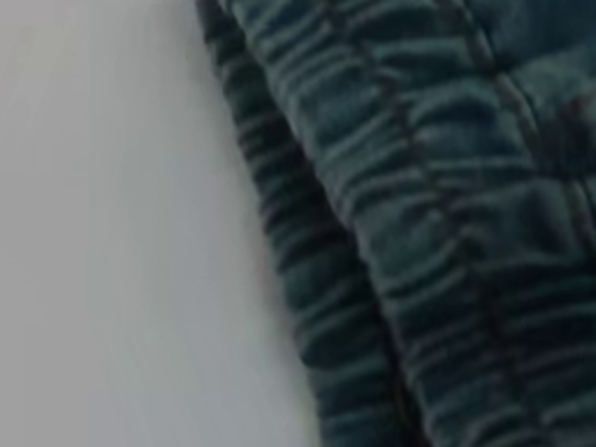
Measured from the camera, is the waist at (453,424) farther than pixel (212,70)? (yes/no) No.
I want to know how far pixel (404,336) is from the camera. About 0.248 m.
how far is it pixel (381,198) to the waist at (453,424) Looks like 0.044 m.
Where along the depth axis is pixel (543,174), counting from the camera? About 0.259 m.
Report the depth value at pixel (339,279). Approximately 0.261 m.
